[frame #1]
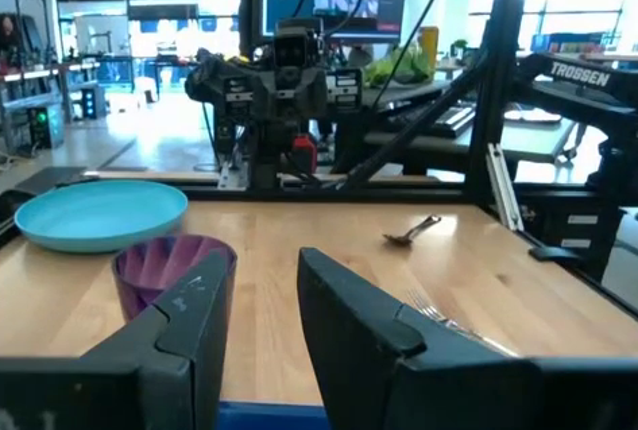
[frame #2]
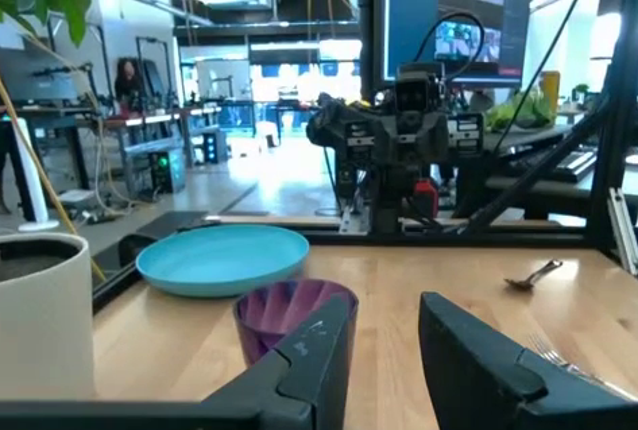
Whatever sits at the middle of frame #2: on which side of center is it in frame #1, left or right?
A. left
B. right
A.
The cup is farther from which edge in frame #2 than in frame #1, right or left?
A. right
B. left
B.
